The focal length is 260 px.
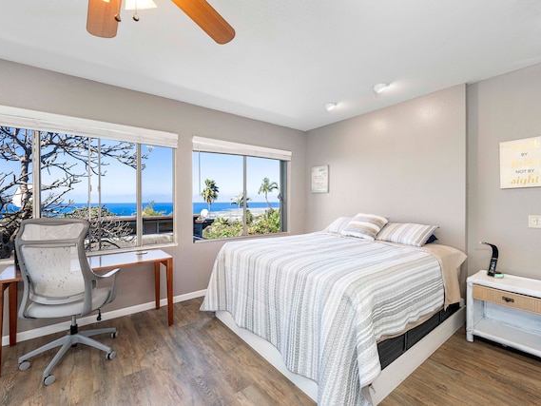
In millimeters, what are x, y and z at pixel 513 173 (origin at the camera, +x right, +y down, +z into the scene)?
(2394, -290, 2382)

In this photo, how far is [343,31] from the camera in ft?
6.26

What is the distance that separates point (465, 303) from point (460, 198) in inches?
45.4

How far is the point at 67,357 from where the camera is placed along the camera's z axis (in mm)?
2227

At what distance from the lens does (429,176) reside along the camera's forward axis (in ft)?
9.79

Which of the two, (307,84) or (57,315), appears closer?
(57,315)

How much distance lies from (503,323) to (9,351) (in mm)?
4530

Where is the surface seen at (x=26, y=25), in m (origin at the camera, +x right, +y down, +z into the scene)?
(-1.78, -1.30, 1.97)

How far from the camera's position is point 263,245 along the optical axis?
104 inches

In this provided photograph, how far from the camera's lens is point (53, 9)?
5.89 feet

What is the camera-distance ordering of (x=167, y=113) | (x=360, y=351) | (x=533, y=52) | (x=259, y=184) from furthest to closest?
1. (x=259, y=184)
2. (x=167, y=113)
3. (x=533, y=52)
4. (x=360, y=351)

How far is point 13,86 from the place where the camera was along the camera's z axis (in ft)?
8.20

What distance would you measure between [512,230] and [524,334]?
94 cm

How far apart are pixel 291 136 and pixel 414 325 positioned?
11.6ft

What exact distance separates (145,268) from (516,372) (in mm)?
3644

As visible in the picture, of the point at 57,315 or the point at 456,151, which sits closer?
the point at 57,315

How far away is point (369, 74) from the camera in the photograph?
255 centimetres

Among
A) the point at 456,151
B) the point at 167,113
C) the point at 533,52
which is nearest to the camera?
the point at 533,52

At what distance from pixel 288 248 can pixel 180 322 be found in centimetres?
144

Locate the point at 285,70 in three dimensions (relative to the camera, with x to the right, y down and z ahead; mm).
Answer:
(160, -1309, 2526)

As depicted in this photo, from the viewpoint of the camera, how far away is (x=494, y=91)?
2.53 metres

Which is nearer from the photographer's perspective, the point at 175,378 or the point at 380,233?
the point at 175,378

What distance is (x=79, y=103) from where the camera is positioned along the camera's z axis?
277cm
